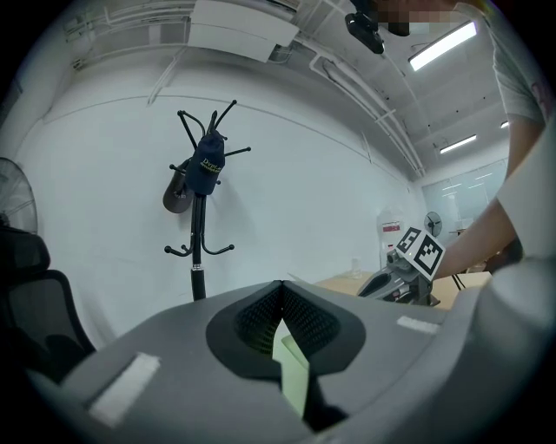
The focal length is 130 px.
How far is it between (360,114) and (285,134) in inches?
92.48

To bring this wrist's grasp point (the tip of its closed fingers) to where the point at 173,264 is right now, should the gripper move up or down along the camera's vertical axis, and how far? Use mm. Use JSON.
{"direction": "down", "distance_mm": 165}

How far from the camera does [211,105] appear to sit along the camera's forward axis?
2.337 feet

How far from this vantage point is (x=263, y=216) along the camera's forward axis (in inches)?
29.71

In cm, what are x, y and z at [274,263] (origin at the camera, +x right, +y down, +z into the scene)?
(-2.7, 25.7, 73.4)

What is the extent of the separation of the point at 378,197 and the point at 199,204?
1.936 meters

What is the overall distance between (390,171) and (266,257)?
9.347 ft

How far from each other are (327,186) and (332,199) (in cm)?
11.7

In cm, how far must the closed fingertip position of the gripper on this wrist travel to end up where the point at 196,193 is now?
48.0

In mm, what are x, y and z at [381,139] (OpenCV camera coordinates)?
(2379, -1867, 2306)

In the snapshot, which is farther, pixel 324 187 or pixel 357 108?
pixel 357 108

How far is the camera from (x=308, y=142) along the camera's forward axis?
3.474ft

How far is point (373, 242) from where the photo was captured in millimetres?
1243

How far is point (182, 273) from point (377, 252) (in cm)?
174.7

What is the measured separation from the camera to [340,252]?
98.7 cm

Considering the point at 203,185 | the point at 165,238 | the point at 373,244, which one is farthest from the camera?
the point at 373,244

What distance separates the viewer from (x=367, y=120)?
2.045 metres

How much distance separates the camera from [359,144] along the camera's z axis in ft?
5.111

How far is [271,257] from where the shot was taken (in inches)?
28.77

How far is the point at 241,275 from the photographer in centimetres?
64.0

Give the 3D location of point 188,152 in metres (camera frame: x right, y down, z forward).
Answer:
(-0.518, -0.383, 0.612)

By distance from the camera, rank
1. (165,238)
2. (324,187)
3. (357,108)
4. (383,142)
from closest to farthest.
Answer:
(165,238), (324,187), (357,108), (383,142)

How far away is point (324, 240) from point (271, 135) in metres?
0.885

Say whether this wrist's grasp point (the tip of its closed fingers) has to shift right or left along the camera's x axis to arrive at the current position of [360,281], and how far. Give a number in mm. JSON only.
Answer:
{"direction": "right", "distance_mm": 522}

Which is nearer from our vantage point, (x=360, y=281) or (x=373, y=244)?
(x=360, y=281)

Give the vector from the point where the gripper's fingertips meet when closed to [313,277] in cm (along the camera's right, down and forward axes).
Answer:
(21.9, 34.3, 72.1)

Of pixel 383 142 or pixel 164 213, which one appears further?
pixel 383 142
